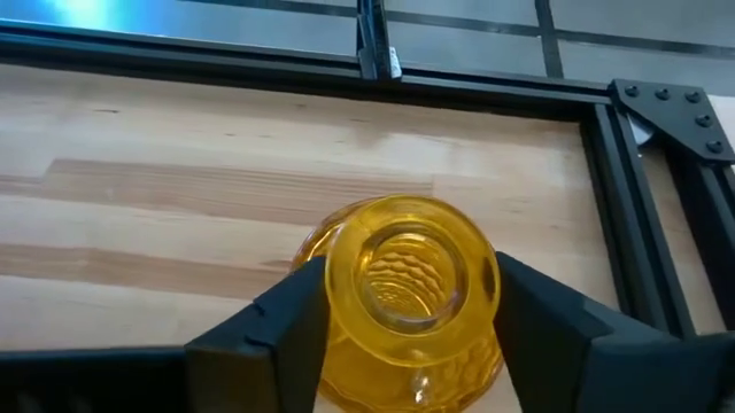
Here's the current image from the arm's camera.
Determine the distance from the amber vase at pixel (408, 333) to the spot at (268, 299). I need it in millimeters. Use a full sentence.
A straight line from the amber vase at pixel (408, 333) to the spot at (268, 299) would be 38 mm long.
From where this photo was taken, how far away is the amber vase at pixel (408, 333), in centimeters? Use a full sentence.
The distance from the camera to the amber vase at pixel (408, 333) is 9.3 cm.
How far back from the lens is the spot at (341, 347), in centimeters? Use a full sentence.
The distance between the lens and the spot at (341, 347) is 10.8 cm.
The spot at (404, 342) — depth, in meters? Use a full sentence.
The depth of the spot at (404, 342) is 0.092 m.
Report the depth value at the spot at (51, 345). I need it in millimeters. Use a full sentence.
The spot at (51, 345) sits 174 mm from the camera.
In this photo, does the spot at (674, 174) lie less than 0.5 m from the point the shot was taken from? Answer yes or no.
yes
